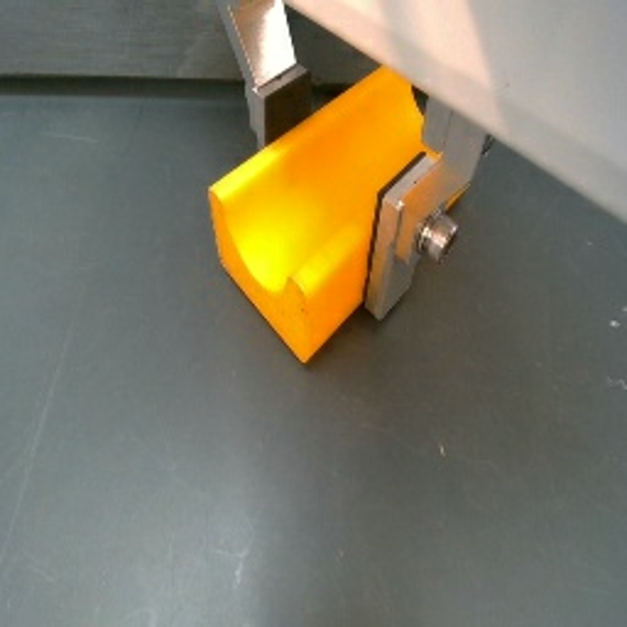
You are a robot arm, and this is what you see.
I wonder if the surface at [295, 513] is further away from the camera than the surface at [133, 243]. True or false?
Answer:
False.
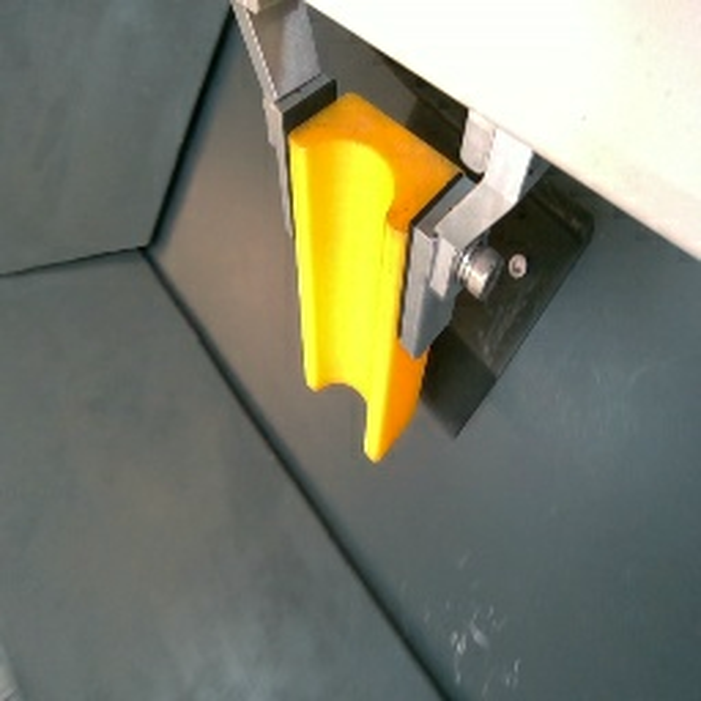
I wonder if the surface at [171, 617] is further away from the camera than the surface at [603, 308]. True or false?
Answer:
True.
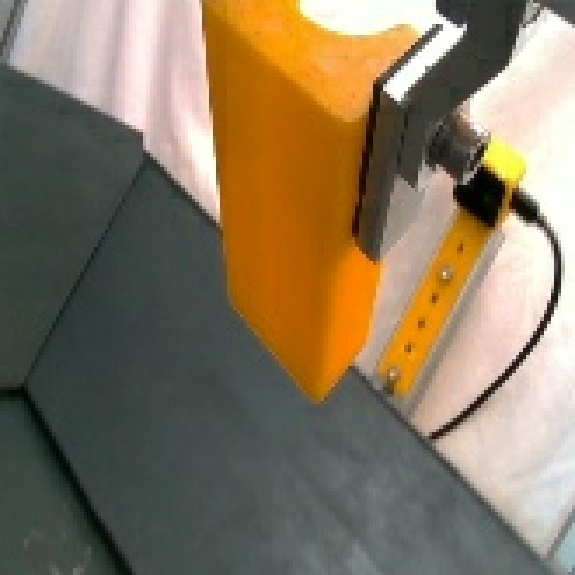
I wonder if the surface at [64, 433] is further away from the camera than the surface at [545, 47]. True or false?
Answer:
False.
